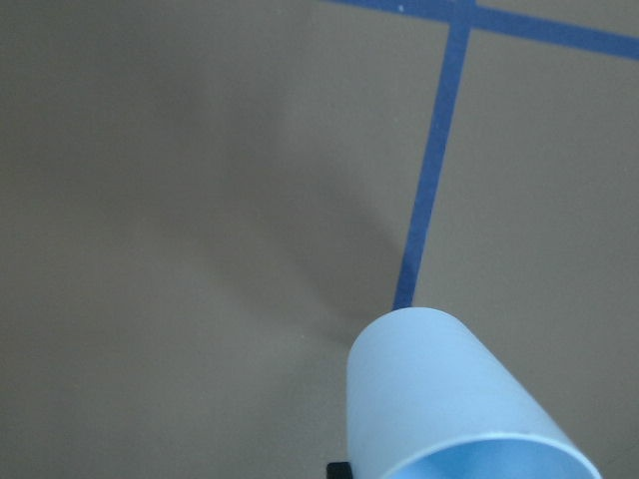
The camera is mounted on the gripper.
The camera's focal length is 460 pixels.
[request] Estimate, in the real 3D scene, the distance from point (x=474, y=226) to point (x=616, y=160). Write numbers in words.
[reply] three inches
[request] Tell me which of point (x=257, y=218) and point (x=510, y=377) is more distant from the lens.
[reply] point (x=257, y=218)
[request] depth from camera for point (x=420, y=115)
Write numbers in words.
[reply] eight inches
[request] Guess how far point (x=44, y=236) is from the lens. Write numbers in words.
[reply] eight inches
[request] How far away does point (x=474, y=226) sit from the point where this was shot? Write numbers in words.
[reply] nine inches
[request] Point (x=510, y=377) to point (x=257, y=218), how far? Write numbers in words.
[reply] five inches
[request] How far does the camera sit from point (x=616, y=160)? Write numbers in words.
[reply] nine inches
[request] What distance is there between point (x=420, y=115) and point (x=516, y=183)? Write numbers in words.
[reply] two inches
